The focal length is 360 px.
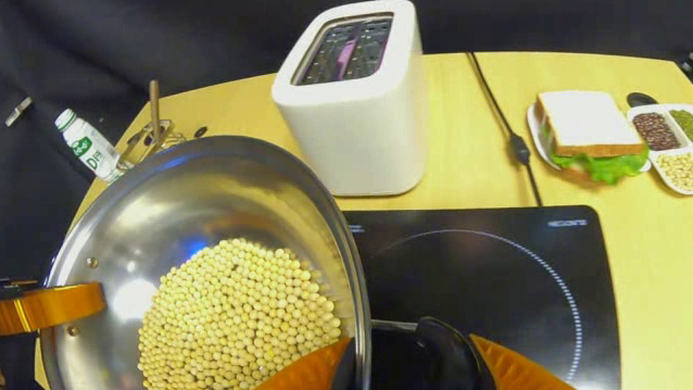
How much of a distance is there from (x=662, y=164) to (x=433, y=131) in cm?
29.5

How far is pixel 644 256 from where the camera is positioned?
0.800 feet

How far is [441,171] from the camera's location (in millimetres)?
399

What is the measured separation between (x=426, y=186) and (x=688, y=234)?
0.31m

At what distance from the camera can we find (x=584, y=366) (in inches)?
7.12

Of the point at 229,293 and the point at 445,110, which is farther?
the point at 445,110

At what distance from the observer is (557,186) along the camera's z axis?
12.97 inches

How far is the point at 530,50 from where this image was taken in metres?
0.62

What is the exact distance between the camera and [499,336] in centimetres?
22.0

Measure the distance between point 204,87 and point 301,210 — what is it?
0.69 m

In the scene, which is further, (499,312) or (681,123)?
(681,123)

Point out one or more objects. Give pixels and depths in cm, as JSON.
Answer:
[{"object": "black induction cooktop", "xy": [492, 268], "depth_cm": 25.7}, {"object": "divided dish", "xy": [688, 154], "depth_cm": 26.7}, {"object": "sandwich plate", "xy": [590, 138], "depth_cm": 29.6}, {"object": "white toaster", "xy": [355, 100], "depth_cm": 27.6}, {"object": "pot", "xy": [187, 209], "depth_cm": 23.5}]

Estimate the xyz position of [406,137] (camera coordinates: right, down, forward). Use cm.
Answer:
(5.6, -6.2, 32.6)

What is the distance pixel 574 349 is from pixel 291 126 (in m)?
0.32

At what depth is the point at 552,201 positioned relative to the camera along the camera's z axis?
32.1 centimetres

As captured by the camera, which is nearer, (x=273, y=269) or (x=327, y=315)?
(x=327, y=315)

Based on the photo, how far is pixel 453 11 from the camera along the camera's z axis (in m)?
0.57

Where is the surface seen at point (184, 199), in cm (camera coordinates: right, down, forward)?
(-11.6, 0.4, 23.2)
